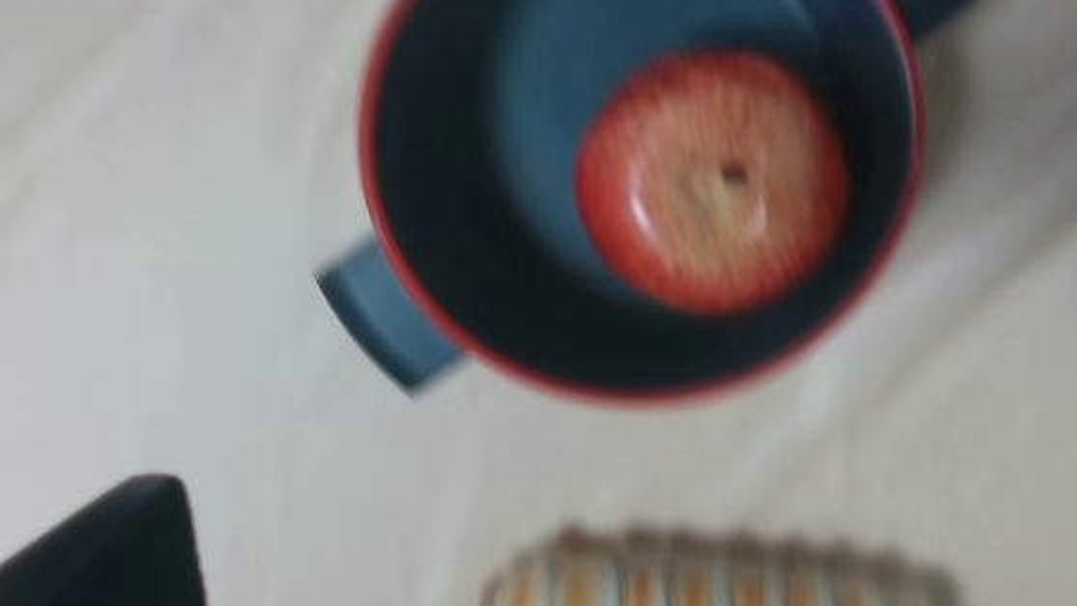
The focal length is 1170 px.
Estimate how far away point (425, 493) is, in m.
0.40
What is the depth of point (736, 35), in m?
0.37
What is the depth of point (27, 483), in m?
0.40
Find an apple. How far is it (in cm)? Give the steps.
Pixel: (709, 170)
Opposite edges: (619, 275), (807, 87)
Span in the image = sqrt((807 - 619)^2 + (275 - 87)^2) = 266 px
Real span ≈ 7.1 cm
Distance from the camera = focal length * real span / span in the image = 1170 * 7.1 / 266 = 31.2 cm
